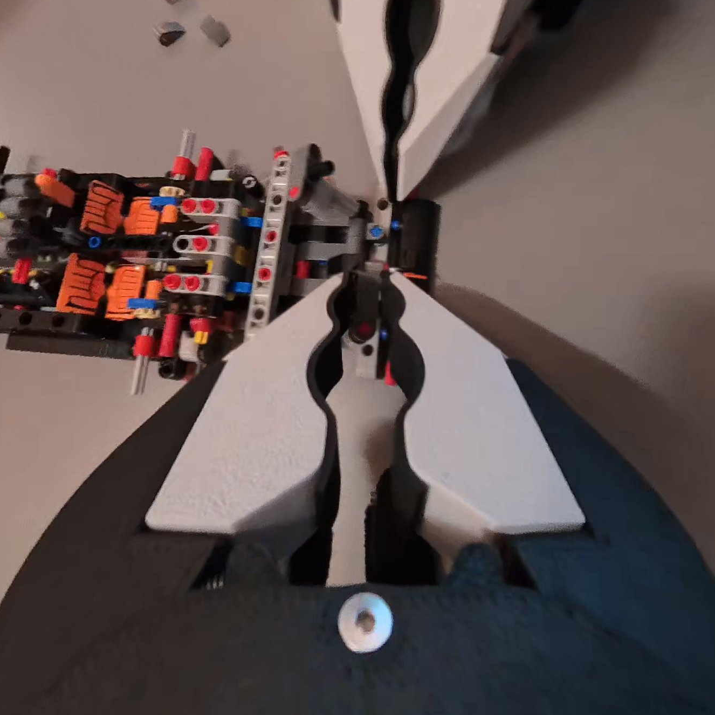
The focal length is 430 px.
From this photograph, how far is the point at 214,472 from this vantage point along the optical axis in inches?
2.87

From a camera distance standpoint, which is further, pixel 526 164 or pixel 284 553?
pixel 526 164

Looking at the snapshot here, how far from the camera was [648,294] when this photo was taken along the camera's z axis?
16.7 cm

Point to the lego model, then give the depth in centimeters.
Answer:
(120, 257), 18.4 centimeters

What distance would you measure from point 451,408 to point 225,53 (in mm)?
237

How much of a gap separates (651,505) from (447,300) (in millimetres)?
125

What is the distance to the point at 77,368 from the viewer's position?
212 mm

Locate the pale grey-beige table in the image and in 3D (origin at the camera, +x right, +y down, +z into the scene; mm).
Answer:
[636,167], at (118, -81, 173)

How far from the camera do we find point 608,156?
0.578 feet

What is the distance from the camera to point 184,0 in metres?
0.230

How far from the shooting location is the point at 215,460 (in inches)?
2.95

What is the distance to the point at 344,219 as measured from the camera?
0.178m

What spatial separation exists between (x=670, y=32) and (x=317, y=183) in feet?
0.574

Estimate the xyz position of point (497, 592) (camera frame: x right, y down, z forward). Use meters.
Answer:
(0.017, 0.028, 0.054)

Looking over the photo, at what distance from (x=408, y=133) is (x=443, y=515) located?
135 mm

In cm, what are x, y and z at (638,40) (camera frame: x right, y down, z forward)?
(12.7, -14.2, 17.9)

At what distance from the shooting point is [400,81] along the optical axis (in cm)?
15.2
